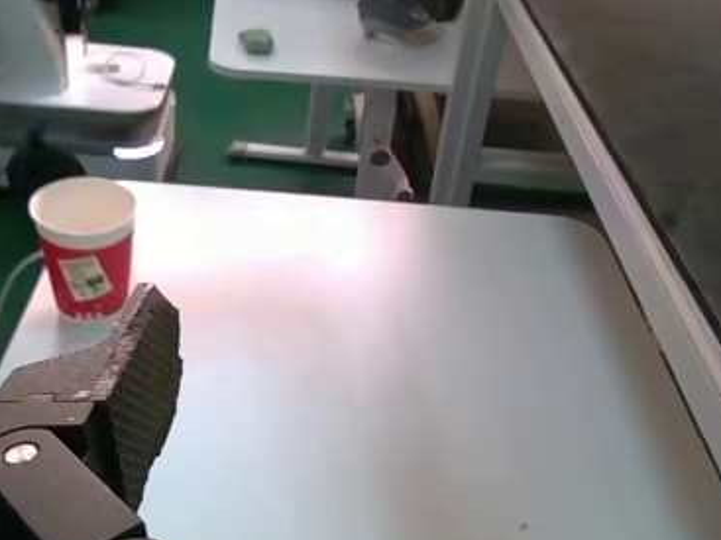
the white table at pixel column 380, row 427 depth - 69 cm.
which farther the red paper cup at pixel column 81, row 246 or the surface at column 112, row 448 - The red paper cup at pixel column 81, row 246.
depth at the surface at column 621, row 230 - 60 cm.
